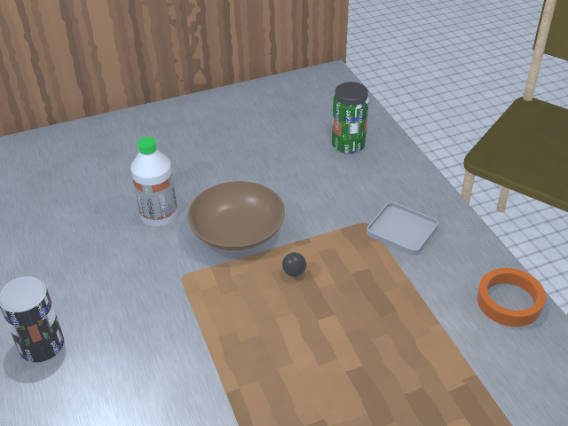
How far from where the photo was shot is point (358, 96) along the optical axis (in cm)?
136.0

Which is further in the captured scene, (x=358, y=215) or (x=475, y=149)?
(x=475, y=149)

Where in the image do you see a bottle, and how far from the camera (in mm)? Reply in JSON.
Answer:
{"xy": [153, 185], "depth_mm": 1236}

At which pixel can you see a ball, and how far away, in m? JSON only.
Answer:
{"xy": [294, 264], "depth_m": 1.177}

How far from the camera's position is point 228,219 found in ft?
4.271

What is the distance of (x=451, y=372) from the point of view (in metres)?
1.063

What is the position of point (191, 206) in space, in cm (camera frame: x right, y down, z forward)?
(-15.8, -1.1, 127.1)

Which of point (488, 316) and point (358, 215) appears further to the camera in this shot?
point (358, 215)

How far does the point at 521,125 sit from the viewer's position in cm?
217.4

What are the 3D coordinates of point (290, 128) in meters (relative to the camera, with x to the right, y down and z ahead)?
(0.013, -0.172, 1.506)

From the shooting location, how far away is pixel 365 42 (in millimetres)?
3452

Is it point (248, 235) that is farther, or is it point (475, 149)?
point (475, 149)

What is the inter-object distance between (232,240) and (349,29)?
2489 millimetres

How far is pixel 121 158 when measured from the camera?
1.442 meters

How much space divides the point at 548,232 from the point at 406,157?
1.268m

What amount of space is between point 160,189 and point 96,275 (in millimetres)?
176

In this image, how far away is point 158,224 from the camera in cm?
129.7

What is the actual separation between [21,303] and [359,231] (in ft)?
1.850

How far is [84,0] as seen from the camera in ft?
4.558
